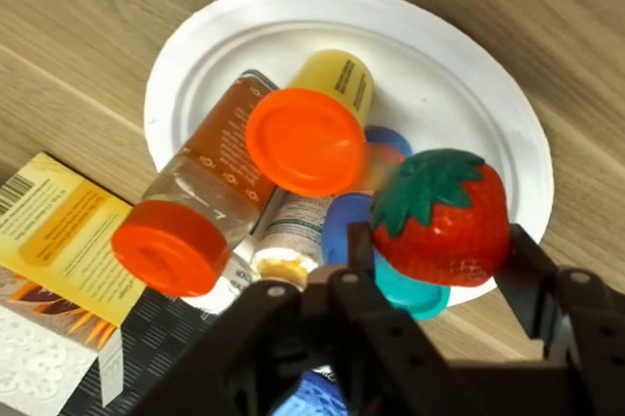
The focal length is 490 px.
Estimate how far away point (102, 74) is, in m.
0.279
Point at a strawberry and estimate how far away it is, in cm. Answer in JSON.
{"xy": [441, 227], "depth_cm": 15.1}
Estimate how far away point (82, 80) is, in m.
0.286
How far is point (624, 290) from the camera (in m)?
0.287
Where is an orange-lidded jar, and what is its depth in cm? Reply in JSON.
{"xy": [183, 228], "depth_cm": 18.6}
